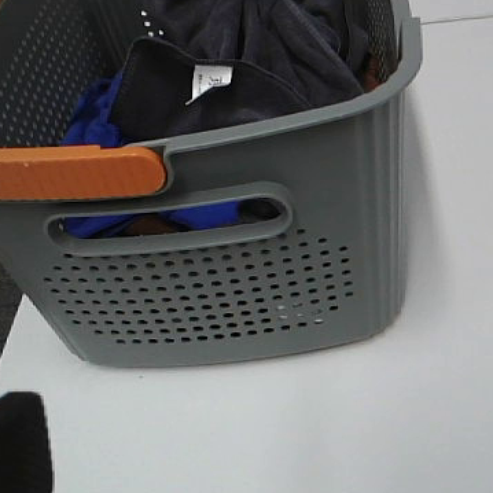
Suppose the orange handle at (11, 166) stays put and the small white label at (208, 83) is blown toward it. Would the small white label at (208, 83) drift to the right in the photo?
No
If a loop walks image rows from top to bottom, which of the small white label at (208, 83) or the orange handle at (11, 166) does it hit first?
The small white label
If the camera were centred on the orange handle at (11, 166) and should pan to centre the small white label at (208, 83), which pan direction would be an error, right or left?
Left
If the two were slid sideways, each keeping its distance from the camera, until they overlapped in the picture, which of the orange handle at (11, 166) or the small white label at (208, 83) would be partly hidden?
The small white label
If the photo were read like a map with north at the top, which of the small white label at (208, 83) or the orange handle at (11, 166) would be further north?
The small white label
